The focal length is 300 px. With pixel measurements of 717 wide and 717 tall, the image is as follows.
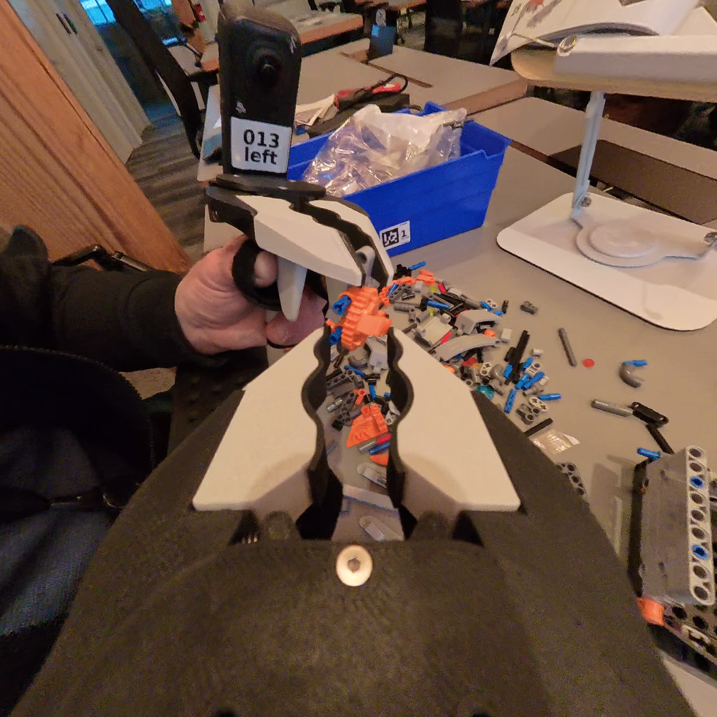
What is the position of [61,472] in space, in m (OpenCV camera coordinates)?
(-0.231, 0.089, 0.233)

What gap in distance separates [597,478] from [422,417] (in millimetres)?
213

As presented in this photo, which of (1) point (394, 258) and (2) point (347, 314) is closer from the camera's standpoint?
(2) point (347, 314)

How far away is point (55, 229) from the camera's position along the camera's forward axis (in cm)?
51.8

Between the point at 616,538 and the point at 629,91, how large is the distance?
339mm

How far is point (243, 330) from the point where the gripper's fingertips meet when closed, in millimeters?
127

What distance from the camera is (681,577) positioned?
130mm

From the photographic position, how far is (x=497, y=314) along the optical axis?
315 millimetres

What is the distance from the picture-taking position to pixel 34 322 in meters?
0.286

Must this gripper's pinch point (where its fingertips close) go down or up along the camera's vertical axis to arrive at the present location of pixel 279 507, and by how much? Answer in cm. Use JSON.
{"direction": "down", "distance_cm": 4.7}

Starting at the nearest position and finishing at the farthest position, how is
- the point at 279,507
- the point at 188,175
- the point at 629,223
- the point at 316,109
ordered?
the point at 279,507
the point at 629,223
the point at 316,109
the point at 188,175

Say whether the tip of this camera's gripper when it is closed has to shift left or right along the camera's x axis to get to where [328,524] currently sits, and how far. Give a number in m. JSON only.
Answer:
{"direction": "left", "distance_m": 0.023}

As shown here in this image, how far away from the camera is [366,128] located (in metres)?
0.411

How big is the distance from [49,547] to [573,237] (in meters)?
0.566

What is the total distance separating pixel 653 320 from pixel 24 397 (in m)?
0.530

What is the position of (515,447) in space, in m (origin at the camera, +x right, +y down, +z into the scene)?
(0.039, 0.022, 0.075)

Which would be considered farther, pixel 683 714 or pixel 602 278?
pixel 602 278

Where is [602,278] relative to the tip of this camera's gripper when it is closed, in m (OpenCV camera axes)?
(0.259, -0.070, 0.168)

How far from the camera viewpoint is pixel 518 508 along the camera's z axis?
63 millimetres

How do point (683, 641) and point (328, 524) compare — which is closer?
point (683, 641)

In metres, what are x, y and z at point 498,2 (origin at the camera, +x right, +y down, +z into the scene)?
(0.838, -2.133, 1.802)

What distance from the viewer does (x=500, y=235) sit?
394 millimetres

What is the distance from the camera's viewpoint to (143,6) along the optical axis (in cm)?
392.4

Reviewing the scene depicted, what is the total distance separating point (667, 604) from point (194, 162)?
4.249 metres

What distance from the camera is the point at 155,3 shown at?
3.909 metres

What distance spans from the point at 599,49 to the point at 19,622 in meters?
0.542

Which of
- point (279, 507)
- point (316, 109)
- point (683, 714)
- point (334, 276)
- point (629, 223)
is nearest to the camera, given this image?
point (683, 714)
